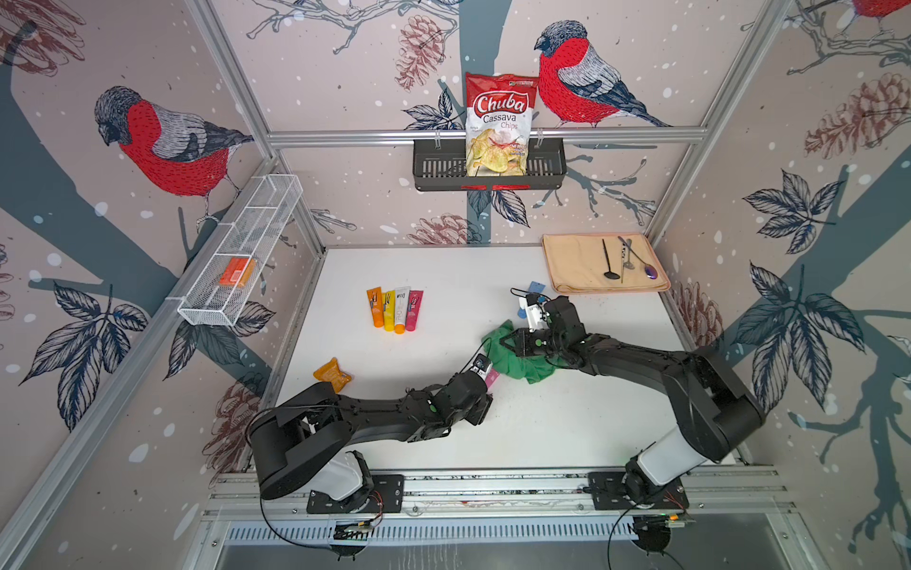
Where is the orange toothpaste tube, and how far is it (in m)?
(375, 295), 1.087 m
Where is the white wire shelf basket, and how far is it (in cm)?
(266, 203), 91.2 cm
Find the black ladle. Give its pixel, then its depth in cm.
(609, 274), 115.1 cm
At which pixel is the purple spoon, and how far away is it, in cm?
(651, 272), 113.9 cm
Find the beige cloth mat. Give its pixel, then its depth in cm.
(579, 262), 117.8 cm
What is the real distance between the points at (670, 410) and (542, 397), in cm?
42.4
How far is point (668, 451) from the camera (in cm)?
56.9
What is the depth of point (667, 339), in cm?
103.1
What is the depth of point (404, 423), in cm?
56.3
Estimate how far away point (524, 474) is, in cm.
78.5
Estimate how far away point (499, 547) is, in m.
0.701
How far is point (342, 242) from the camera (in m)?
1.269
